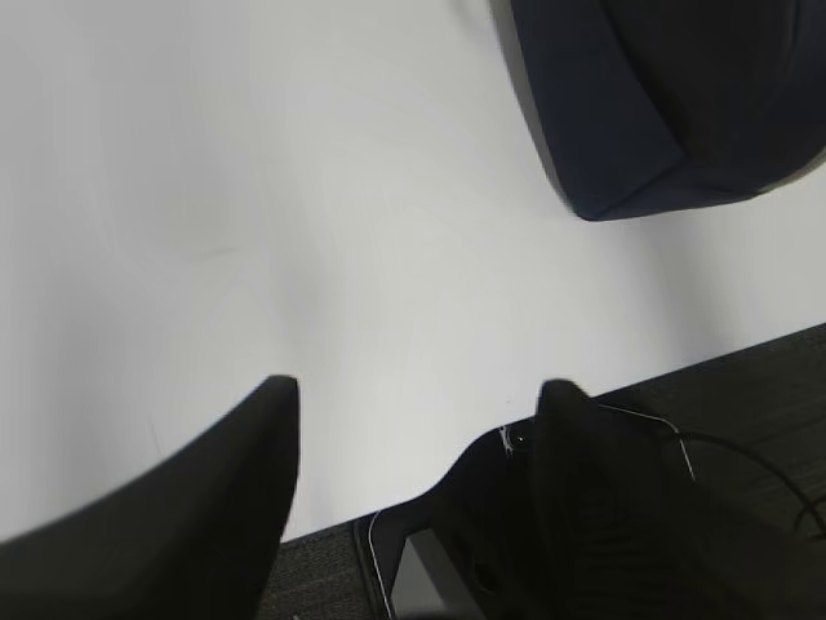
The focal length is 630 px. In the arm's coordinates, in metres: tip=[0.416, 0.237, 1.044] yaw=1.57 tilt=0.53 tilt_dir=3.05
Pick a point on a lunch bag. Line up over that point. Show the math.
Lunch bag: at (645, 105)
Where the gripper would land: (395, 418)
Gap right in the image ≈ 0.125 m
Gap up in the image ≈ 0.165 m
Image right, in the arm's axes = (cos(yaw), sin(yaw)) = (cos(1.57), sin(1.57)) = (0.001, 1.000)
Image up, in the arm's axes = (-sin(yaw), cos(yaw)) = (-1.000, 0.001)
Move = gap right × image right + gap up × image up = 0.125 × (0.001, 1.000) + 0.165 × (-1.000, 0.001) = (-0.165, 0.125) m
Goal = tip + move = (0.416, 0.237) + (-0.165, 0.125) = (0.251, 0.362) m
Distance to move = √((-0.165)² + 0.125²) = 0.207 m
Lined up before moving (within 0.02 m)? 0.207 ≥ 0.02, so no
